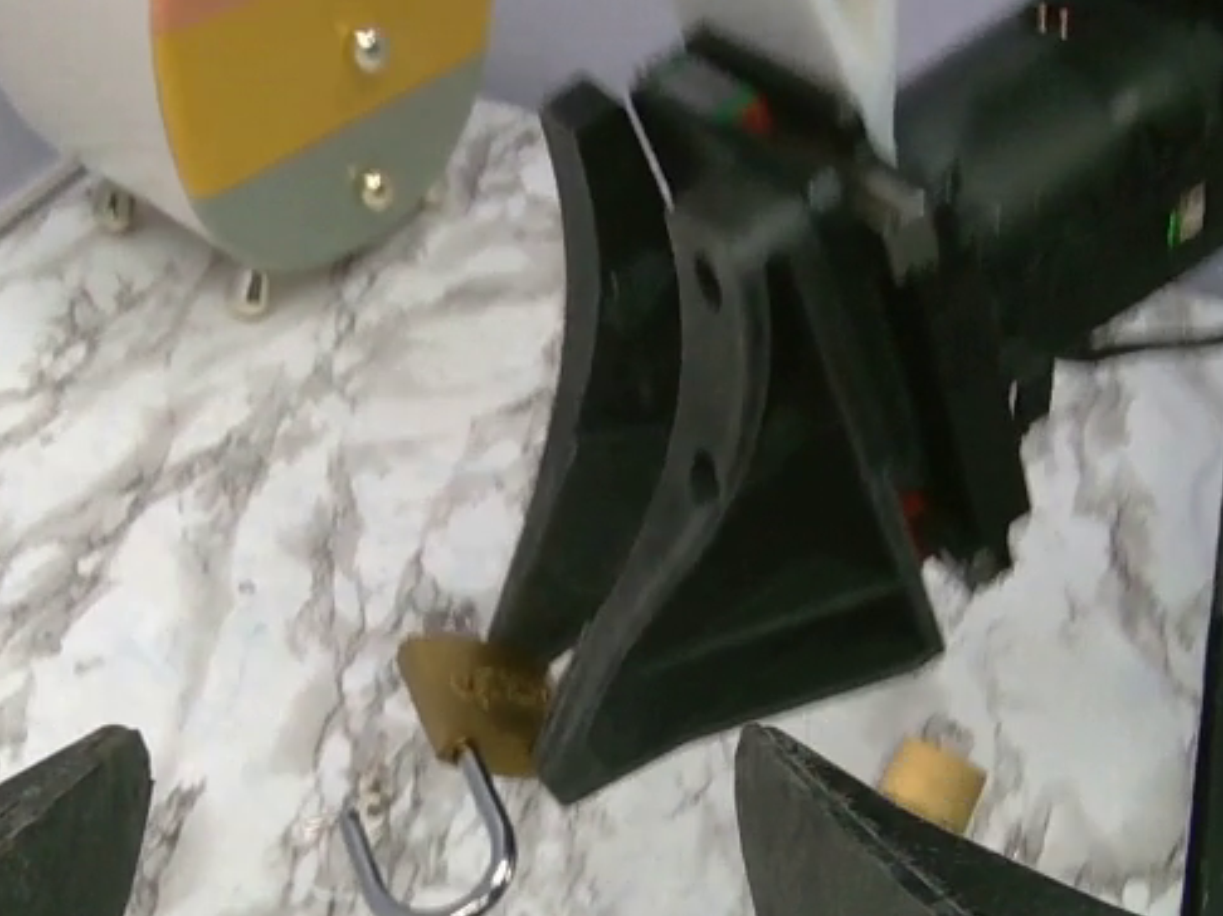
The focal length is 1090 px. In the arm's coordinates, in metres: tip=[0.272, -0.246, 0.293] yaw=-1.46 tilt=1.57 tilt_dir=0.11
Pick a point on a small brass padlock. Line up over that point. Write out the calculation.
Small brass padlock: pixel (476, 688)
Spot straight below the gripper: below the picture
Gap right in the picture ≈ 0.005 m
Gap up in the picture ≈ 0.050 m
Picture right, in the arm's axes = (cos(yaw), sin(yaw)) = (cos(-1.46), sin(-1.46)) = (0.111, -0.994)
Picture up, in the arm's axes = (-sin(yaw), cos(yaw)) = (0.994, 0.111)
Move = gap right × picture right + gap up × picture up = 0.005 × (0.111, -0.994) + 0.050 × (0.994, 0.111) = (0.050, 0.001) m
Target = tip + move = (0.272, -0.246) + (0.050, 0.001) = (0.322, -0.245) m
Length of the move = √(0.050² + 0.001²) = 0.050 m
Lined up to begin with (within 0.02 m)? 0.050 ≥ 0.02, so no
